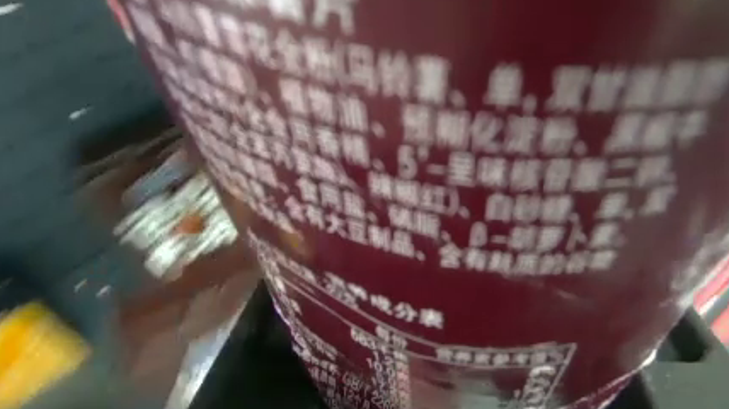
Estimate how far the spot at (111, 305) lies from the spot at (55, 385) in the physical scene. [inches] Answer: Somewhere around 2.7 inches.
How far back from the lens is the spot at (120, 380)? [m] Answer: About 0.417 meters.
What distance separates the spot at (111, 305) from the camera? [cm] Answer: Looks like 45.7 centimeters.
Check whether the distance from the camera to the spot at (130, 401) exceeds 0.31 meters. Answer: Yes.
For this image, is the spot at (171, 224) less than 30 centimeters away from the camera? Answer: No.
